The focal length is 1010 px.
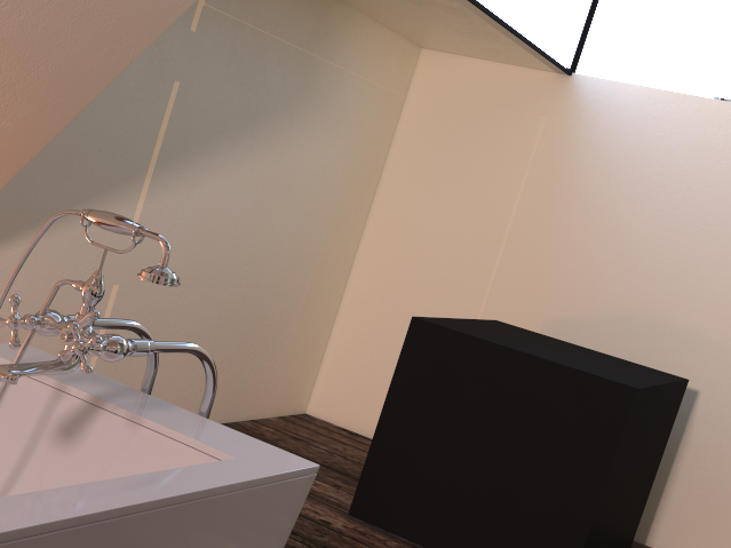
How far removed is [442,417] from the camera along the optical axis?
358 cm

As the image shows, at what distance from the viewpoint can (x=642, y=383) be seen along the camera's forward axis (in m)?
3.40

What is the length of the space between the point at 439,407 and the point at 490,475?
0.30 meters

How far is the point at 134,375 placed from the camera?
4.00 m

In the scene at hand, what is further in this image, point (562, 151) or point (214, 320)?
point (562, 151)

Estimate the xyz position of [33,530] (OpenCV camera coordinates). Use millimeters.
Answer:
(-417, 323, 1314)

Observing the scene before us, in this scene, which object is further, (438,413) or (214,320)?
(214,320)

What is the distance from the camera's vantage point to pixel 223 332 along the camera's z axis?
4.38m

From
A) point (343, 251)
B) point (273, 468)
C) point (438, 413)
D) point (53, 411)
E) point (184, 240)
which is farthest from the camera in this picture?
point (343, 251)

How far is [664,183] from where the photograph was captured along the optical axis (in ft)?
14.3

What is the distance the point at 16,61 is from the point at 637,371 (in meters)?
2.42

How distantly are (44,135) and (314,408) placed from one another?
8.88 feet

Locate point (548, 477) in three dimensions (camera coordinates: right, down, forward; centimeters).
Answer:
(62, 69, 338)

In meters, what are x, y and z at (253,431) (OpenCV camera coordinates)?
(-0.50, 0.71, 4.59)

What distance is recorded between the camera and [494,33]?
13.5 ft

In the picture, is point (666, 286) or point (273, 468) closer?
point (273, 468)

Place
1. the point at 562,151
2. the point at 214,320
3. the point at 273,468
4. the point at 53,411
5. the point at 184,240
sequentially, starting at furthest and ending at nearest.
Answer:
the point at 562,151, the point at 214,320, the point at 184,240, the point at 53,411, the point at 273,468

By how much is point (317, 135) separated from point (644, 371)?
5.75 ft

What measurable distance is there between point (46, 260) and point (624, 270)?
240 cm

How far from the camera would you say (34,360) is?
2143 millimetres

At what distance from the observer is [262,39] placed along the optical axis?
13.2 ft

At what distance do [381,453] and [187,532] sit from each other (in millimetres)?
2139

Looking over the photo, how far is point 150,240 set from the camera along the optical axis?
3825mm
